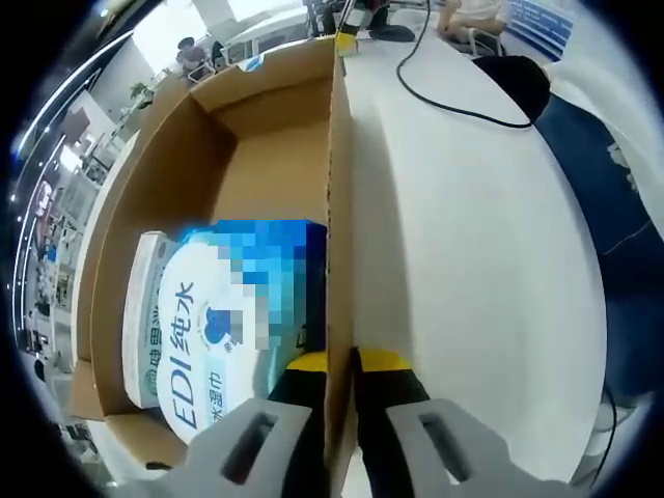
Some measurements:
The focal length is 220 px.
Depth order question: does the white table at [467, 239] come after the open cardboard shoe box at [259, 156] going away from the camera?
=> Nope
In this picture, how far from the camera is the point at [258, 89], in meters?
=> Estimated at 0.15 meters.
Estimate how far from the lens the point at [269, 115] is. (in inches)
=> Estimated at 7 inches.
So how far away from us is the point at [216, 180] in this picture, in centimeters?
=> The point at [216, 180] sits about 19 centimeters away.
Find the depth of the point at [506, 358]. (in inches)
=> 4 inches.
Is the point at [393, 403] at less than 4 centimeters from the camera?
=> Nope
